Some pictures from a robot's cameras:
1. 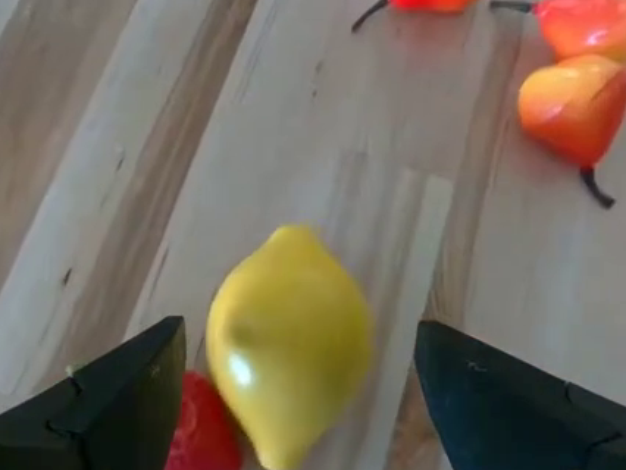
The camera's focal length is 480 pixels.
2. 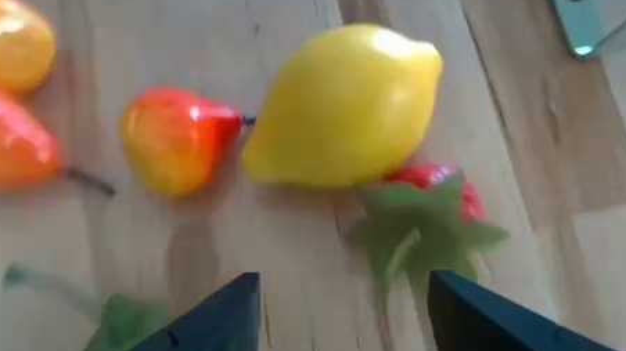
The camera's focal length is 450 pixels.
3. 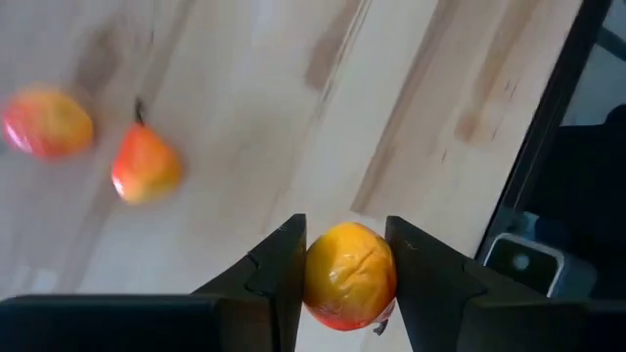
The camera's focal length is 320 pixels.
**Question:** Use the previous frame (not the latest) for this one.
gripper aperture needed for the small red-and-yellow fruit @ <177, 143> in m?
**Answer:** Approx. 0.030 m

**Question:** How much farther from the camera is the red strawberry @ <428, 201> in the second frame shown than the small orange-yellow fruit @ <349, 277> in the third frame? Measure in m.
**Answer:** 0.041 m

